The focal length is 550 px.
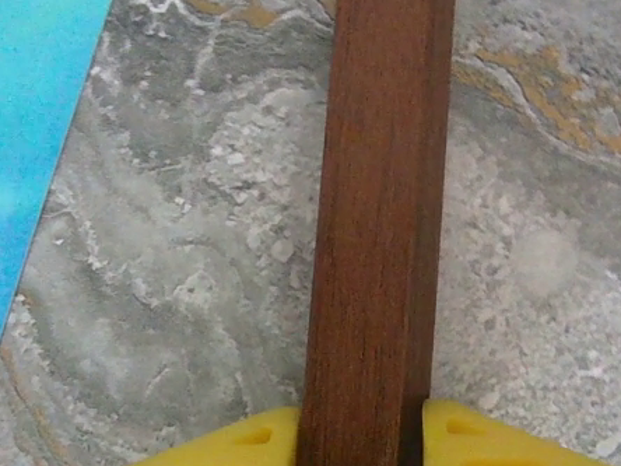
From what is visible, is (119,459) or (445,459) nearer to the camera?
(445,459)

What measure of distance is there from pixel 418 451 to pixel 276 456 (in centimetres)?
2.4

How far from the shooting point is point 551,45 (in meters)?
0.099

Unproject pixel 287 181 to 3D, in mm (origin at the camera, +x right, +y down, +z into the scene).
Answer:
(-4, -9, 100)

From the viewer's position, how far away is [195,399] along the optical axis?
9.9 cm

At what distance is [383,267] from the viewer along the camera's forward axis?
8.5cm

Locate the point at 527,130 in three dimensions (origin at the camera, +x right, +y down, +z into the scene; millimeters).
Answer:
(40, -19, 98)

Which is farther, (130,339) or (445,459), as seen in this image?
(130,339)

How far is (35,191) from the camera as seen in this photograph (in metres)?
0.103

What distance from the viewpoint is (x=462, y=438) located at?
76mm

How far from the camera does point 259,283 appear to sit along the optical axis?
0.327ft

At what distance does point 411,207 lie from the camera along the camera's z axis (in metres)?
0.085

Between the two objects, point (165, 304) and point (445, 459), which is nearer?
point (445, 459)

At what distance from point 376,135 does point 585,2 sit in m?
0.052

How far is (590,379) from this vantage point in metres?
0.095

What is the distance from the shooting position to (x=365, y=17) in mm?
90

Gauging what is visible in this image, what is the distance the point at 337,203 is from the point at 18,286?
0.199 ft

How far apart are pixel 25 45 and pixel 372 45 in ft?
0.215

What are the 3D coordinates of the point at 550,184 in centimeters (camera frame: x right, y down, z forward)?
(4.4, -0.9, 9.8)

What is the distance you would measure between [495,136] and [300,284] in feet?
0.148
